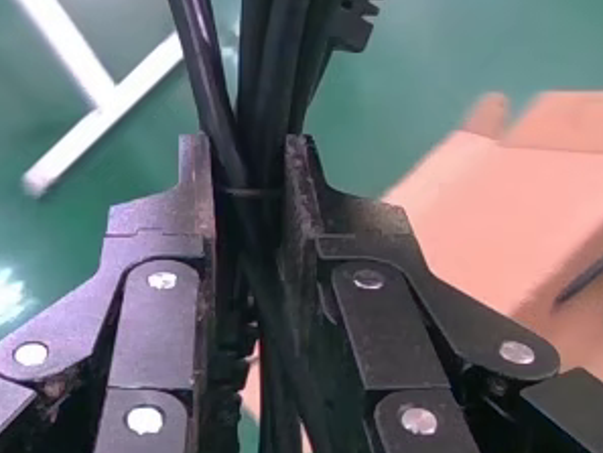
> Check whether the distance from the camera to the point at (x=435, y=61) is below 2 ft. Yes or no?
no
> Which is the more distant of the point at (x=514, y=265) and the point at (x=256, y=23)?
the point at (x=514, y=265)
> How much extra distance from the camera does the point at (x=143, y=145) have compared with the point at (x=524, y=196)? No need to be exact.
~3 ft
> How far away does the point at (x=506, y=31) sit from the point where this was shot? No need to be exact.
~5 ft
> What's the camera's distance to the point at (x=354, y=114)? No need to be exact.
~5 ft
